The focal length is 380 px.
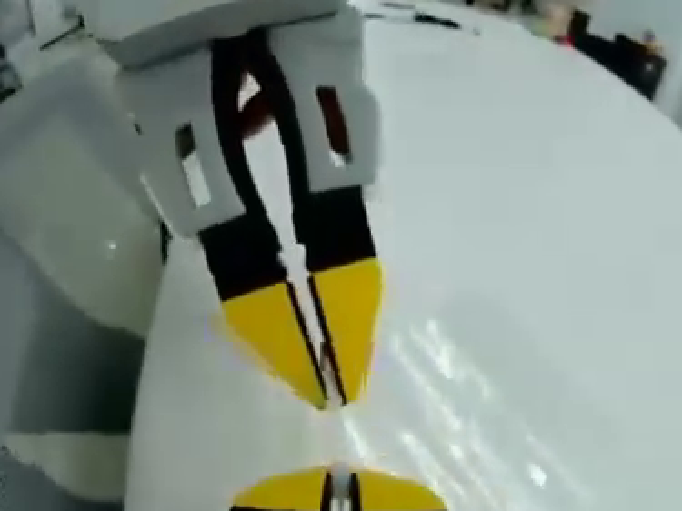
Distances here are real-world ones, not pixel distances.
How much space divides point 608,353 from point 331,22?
11.58 inches

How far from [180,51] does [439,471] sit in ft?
0.74

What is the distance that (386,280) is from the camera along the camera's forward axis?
0.28m

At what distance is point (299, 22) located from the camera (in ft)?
0.34

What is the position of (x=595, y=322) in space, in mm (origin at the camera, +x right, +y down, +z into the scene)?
(210, 52, 263)

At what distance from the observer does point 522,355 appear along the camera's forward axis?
0.24m

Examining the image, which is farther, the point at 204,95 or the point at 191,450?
the point at 191,450

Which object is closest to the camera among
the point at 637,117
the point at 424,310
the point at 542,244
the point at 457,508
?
the point at 457,508

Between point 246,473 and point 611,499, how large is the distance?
23.1 cm

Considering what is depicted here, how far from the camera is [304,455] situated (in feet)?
0.61

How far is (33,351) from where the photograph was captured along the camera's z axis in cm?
19.7

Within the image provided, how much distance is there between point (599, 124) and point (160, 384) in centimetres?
78.7

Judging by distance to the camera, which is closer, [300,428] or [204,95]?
[204,95]

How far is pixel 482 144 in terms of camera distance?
440 millimetres

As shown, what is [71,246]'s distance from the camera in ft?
0.81

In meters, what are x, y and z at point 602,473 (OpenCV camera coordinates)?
(0.173, 0.138, 0.178)

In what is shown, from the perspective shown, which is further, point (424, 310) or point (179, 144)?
point (424, 310)

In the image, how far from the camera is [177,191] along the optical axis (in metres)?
0.12

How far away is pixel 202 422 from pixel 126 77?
0.587 feet

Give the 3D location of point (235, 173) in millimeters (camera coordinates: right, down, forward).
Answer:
(-34, -27, 119)

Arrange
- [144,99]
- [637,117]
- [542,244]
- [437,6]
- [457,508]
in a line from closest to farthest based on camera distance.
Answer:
1. [144,99]
2. [457,508]
3. [542,244]
4. [637,117]
5. [437,6]

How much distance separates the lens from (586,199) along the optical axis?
38.8 cm

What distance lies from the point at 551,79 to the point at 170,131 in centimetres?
91.6
